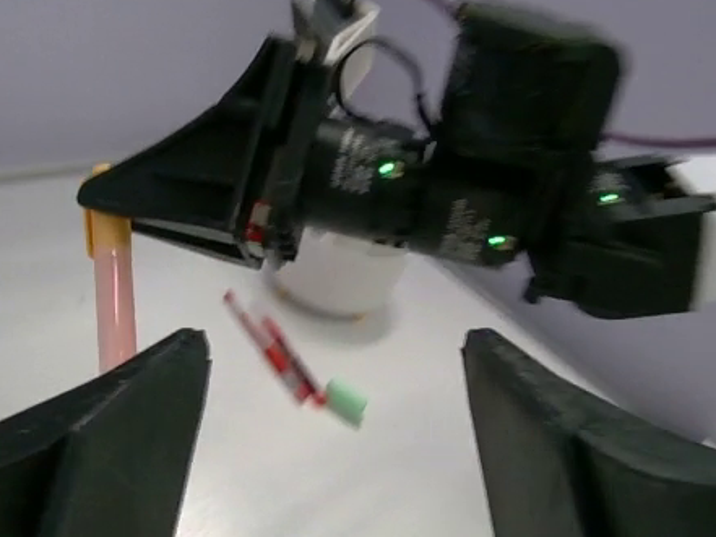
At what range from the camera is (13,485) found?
0.226 feet

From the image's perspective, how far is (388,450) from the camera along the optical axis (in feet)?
1.858

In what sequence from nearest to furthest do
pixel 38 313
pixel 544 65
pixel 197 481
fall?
pixel 544 65 → pixel 197 481 → pixel 38 313

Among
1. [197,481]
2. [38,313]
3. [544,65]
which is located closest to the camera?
[544,65]

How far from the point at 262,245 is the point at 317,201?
0.033 m

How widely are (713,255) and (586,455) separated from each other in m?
0.260

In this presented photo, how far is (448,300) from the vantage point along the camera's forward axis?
809mm

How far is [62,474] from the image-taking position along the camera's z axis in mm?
80

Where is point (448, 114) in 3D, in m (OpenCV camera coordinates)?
(0.040, -0.067, 0.278)

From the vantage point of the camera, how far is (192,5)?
2.455 feet

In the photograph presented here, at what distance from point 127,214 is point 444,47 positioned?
2.199 feet

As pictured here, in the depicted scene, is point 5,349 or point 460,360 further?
point 460,360

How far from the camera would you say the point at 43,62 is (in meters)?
0.658

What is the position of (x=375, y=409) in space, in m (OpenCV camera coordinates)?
(0.017, 0.134, 0.602)

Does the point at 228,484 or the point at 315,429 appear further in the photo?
the point at 315,429

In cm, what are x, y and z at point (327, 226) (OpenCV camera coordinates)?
(-1.5, -2.1, 31.0)

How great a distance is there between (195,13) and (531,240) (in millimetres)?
610

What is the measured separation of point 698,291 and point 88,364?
1.464 ft

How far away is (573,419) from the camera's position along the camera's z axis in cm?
8.8

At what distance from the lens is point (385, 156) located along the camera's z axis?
29.4cm

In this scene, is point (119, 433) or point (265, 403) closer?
point (119, 433)

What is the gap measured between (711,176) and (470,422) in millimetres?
393

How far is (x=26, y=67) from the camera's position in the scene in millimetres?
649
